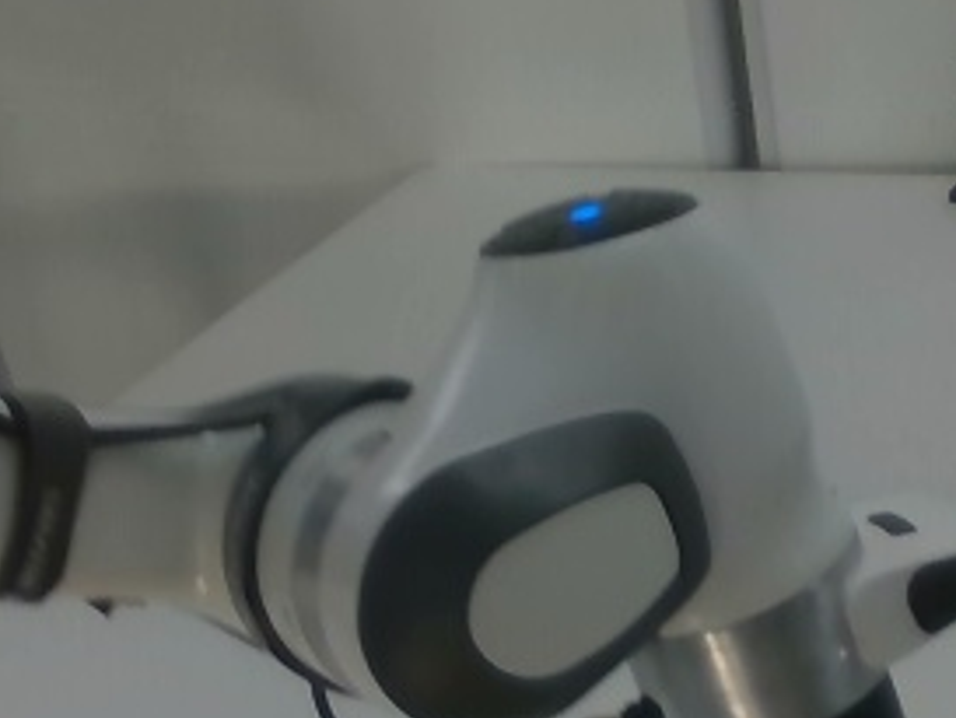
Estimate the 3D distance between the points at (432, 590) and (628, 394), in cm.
8.6
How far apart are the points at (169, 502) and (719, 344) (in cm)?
18.3
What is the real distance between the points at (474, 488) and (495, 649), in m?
0.046
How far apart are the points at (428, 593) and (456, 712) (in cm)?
4.1
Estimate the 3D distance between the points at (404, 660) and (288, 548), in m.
0.058
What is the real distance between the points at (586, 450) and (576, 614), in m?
0.047
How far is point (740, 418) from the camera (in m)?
0.638
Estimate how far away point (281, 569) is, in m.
0.639
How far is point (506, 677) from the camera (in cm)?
60.6
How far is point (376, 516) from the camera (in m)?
0.598
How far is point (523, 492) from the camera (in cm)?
59.6
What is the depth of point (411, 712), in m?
0.617
